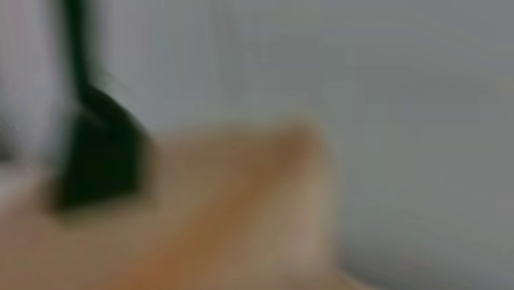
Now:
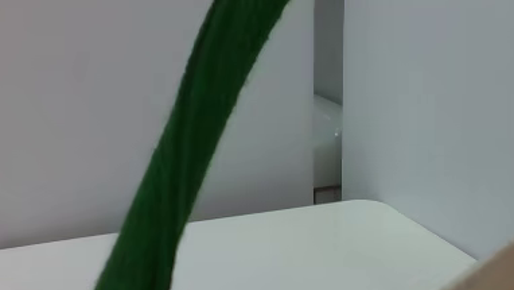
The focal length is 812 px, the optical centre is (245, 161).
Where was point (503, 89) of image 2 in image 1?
[132, 41]
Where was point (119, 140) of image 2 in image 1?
out of view
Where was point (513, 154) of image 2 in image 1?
[152, 95]
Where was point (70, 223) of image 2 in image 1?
out of view
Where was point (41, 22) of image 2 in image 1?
out of view
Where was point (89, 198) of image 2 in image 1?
out of view
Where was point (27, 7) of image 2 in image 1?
out of view
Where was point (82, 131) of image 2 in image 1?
out of view
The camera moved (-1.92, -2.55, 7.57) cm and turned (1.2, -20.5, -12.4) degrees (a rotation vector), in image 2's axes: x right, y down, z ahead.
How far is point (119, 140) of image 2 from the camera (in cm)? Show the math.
In image 1: out of view, so can't triangulate
Estimated depth ~ 78.9 cm
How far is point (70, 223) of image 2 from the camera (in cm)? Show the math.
In image 1: out of view, so can't triangulate
Estimated depth ~ 79.0 cm
